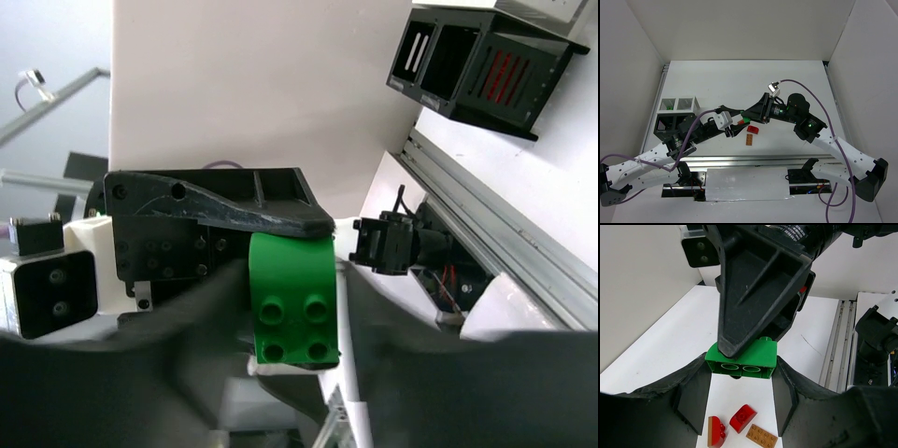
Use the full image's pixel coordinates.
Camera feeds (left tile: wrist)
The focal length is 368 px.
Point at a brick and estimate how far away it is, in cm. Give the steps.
Location: (292, 299)
Edges: (291, 239), (294, 364)
Size in pixels = √((294 - 291)² + (364 - 239)²) = 125 px
Actual size ≈ 4.7 cm
Distance from the camera = focal length × actual size / size in pixels = 368 × 4.7 / 125 = 13.8 cm
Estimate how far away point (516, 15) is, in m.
0.367
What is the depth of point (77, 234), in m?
0.203
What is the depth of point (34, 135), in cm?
184.4
